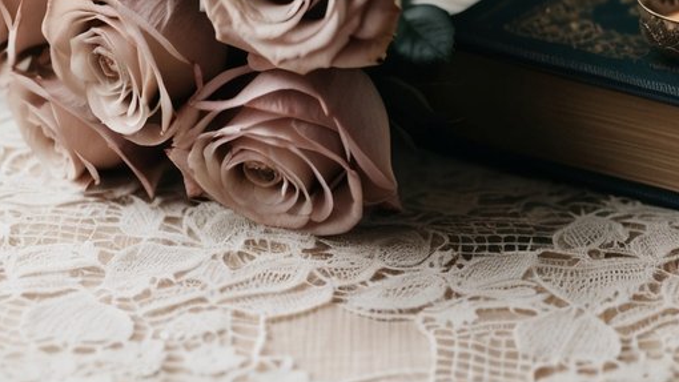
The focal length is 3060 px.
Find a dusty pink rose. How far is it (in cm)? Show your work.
Pixel: (288, 147)
Opposite edges: (175, 133), (390, 160)
Size in the image = √((390 - 175)² + (160 - 133)²) = 217 px
Actual size ≈ 7.0 cm
Distance from the camera = focal length × actual size / size in the image = 3060 × 7.0 / 217 = 98.7 cm
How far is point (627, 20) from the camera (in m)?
1.072
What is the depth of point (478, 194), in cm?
103.3
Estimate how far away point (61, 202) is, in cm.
103.5
